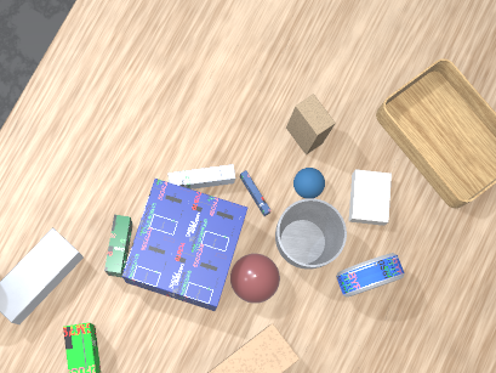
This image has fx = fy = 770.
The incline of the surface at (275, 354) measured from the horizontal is 0 deg.
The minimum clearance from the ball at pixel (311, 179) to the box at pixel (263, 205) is 4.4 cm.
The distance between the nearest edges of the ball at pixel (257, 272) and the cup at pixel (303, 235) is 1.3 cm.
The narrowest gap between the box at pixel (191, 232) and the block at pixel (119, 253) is 0.5 cm.
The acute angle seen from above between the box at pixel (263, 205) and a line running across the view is 59 deg.
